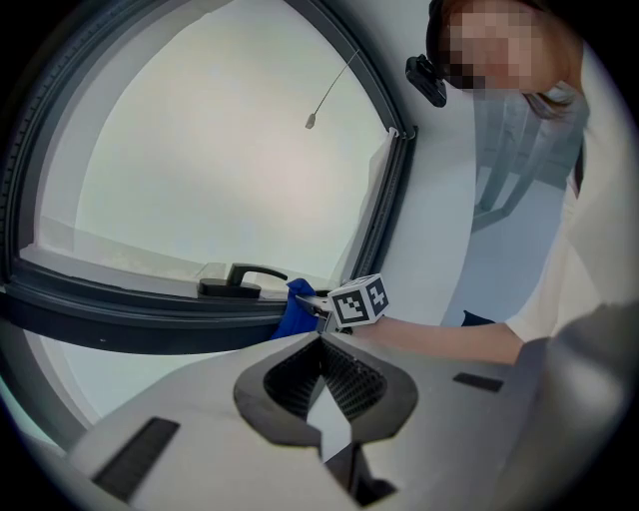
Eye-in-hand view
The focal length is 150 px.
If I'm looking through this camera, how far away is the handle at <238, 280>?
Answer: 0.258 m.
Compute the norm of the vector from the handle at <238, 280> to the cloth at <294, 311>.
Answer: My estimate is 0.140 m.
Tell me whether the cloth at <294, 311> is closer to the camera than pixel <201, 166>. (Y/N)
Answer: N.
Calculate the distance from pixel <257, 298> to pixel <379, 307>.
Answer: Roughly 0.233 m in a straight line.
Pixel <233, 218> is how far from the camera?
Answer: The camera is 0.248 m from pixel <233, 218>.
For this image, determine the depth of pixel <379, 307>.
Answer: Looks like 0.230 m.
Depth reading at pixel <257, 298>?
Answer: The camera is 0.288 m from pixel <257, 298>.
